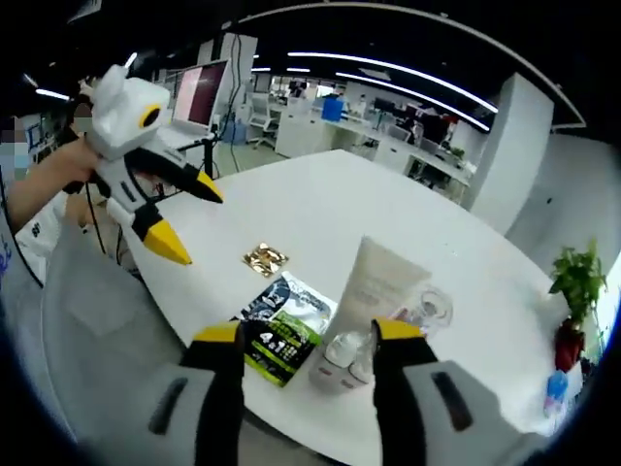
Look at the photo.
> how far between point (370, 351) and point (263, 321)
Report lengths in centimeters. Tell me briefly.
From point (370, 351) to point (263, 321) it is 16.4 cm.
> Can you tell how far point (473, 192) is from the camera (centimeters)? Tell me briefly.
The camera is separated from point (473, 192) by 199.2 cm.
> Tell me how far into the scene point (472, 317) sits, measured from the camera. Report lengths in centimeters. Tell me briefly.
Point (472, 317) is at a depth of 31.0 cm.
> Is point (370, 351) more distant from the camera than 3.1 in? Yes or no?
yes
